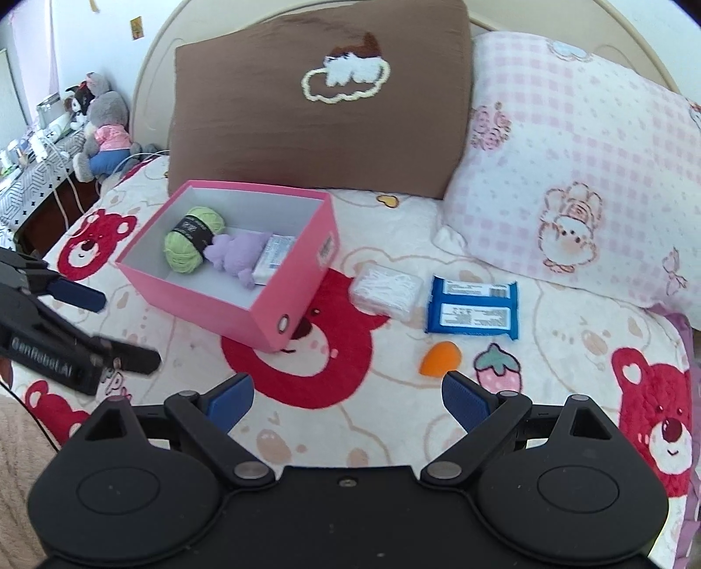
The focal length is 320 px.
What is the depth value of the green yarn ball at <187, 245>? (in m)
0.464 meters.
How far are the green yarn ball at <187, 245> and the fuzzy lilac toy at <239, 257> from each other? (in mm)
Straight line: 91 millimeters.
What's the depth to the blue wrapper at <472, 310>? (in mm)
About 392 millimeters.
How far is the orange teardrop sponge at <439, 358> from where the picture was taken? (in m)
I'd say 0.354 meters.
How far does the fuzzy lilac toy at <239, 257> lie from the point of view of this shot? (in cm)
I'd say 47.1 centimeters.
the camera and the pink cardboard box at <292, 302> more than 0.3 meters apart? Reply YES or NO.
YES
